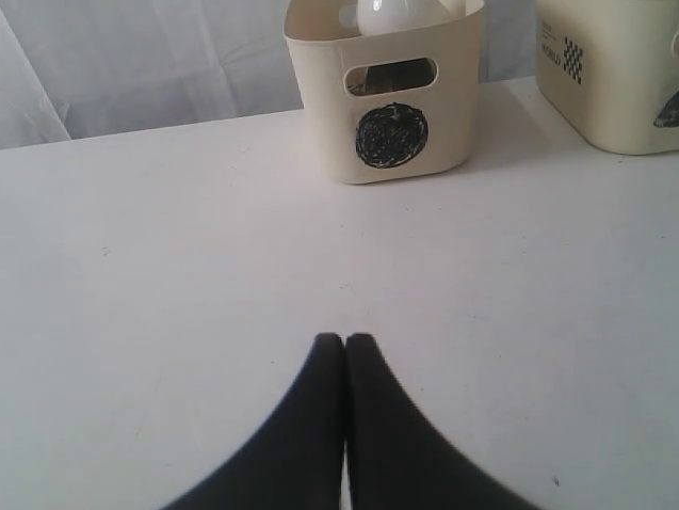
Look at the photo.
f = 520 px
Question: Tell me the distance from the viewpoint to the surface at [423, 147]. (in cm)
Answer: approximately 47.9 centimeters

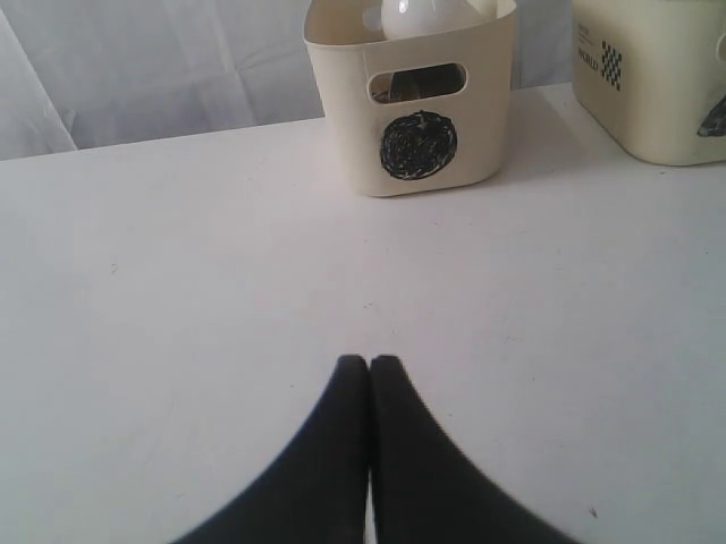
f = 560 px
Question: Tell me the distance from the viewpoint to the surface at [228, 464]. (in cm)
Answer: approximately 30.0 centimeters

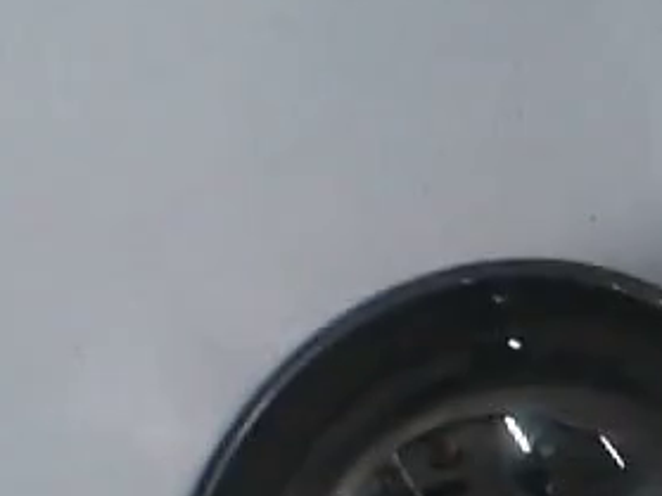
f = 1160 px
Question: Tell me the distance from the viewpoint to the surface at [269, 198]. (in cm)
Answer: approximately 24.7 centimeters

